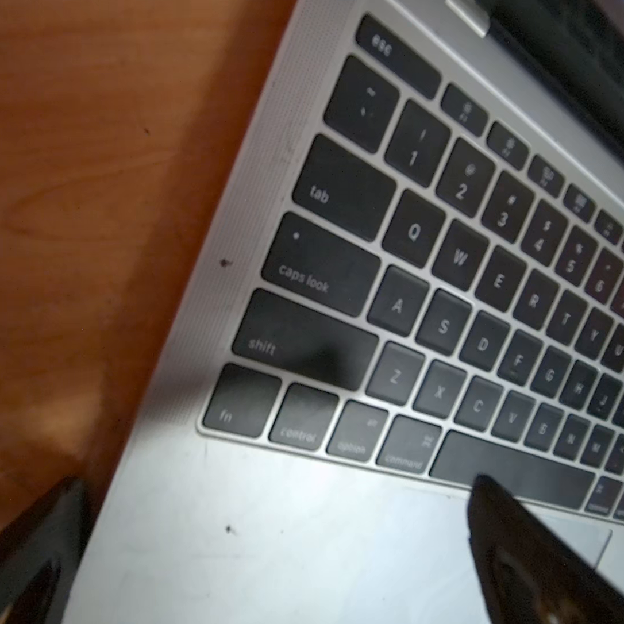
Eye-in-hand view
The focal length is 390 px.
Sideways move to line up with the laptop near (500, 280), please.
Right: 2.9 in.
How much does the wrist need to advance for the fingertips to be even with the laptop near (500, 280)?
1.9 in.
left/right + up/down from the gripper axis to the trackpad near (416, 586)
Right: 2.0 in and down: 2.6 in.
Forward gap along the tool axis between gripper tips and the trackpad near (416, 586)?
0.5 in.
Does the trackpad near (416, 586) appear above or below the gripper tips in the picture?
Below.
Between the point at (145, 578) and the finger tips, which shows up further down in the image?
The point at (145, 578).
